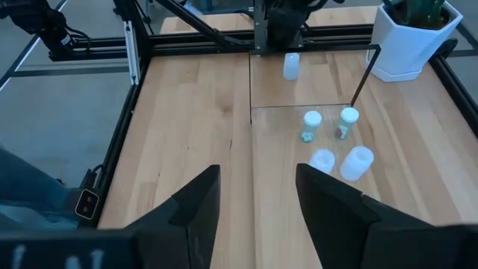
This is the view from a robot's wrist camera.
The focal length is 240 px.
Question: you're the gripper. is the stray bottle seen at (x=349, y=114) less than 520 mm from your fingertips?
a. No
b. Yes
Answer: b

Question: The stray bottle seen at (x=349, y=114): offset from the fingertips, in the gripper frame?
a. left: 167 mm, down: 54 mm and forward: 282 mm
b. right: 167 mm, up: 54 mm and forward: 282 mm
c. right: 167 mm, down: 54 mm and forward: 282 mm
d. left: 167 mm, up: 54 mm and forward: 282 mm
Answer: c

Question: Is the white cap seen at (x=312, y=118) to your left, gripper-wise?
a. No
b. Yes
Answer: a

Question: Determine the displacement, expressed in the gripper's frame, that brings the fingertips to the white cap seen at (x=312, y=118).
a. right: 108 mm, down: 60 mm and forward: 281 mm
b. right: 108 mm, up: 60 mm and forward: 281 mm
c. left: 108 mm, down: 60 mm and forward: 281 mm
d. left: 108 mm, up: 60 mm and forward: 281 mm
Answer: a

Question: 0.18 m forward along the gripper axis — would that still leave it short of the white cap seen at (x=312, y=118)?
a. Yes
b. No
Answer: a

